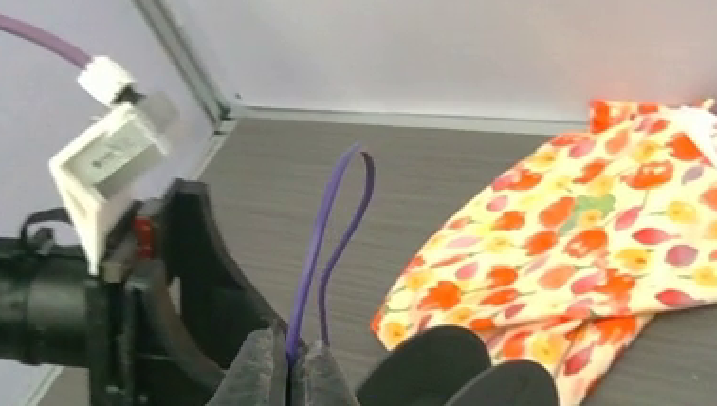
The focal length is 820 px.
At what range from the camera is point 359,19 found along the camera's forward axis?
98.9 cm

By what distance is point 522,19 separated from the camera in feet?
2.899

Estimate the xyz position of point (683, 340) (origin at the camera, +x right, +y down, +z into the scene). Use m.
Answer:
(0.277, 0.119, 0.712)

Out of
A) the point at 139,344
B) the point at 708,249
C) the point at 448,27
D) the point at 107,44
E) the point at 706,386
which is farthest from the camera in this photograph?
the point at 107,44

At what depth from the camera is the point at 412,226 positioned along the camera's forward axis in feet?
3.017

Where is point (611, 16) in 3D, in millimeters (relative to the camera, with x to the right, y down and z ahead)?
(246, -181, 830)

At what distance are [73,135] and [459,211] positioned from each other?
51.2 cm

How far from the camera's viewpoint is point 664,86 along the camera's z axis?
86.5cm

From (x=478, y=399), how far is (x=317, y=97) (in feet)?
2.190

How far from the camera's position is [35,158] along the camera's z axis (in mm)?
999

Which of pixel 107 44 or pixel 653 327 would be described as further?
pixel 107 44

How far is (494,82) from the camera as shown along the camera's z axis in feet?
3.174

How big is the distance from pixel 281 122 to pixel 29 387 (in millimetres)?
482

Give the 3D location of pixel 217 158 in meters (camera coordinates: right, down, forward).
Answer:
(-0.199, -0.061, 1.145)

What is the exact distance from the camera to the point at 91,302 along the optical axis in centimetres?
33.8

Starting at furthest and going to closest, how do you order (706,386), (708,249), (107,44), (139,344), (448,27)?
(107,44)
(448,27)
(708,249)
(706,386)
(139,344)

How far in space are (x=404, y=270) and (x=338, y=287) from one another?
0.076m

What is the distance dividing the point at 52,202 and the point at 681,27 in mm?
746

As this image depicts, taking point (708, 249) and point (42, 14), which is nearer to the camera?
point (708, 249)

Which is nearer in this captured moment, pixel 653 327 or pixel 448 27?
pixel 653 327

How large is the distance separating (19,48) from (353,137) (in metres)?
0.422

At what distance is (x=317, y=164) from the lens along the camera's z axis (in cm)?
105.6

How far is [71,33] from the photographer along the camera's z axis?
3.366 feet
